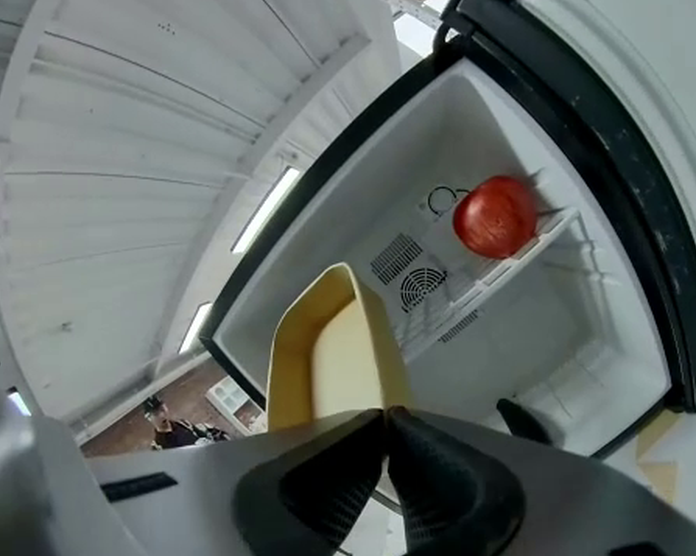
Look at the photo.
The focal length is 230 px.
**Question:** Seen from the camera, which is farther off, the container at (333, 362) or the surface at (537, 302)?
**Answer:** surface at (537, 302)

